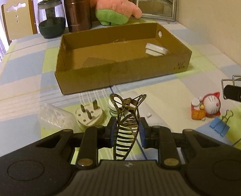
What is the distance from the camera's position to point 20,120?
272mm

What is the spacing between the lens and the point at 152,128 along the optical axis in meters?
0.10

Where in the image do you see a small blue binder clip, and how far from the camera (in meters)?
(220, 127), 0.242 meters

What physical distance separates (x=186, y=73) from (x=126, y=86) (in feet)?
0.56

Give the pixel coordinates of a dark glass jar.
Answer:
(51, 16)

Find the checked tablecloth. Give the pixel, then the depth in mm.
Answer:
[24, 69], 392 mm

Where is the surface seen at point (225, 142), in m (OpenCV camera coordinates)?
(0.206, 0.094, 0.230)

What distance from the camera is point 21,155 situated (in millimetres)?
59

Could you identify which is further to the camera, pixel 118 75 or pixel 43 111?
pixel 118 75

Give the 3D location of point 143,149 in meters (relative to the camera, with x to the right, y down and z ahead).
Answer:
(0.039, 0.090, 0.242)

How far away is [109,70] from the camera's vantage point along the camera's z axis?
0.30 m

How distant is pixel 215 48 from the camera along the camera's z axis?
0.47 meters

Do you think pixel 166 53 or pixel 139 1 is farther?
pixel 139 1

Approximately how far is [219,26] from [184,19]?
0.677 ft

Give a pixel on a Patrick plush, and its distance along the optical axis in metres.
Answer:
(116, 6), 0.504 metres

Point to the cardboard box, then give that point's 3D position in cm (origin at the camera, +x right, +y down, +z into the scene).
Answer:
[120,69], at (0.1, -6.1, 31.2)

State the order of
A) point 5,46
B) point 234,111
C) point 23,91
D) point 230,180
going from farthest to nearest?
point 5,46 → point 23,91 → point 234,111 → point 230,180

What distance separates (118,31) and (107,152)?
0.38m

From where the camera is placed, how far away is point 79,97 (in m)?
0.32

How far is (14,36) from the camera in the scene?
0.99 metres

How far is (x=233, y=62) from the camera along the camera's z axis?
41.4cm

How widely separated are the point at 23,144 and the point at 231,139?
419 millimetres

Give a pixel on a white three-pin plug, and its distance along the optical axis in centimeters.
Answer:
(89, 117), 25.8 centimeters
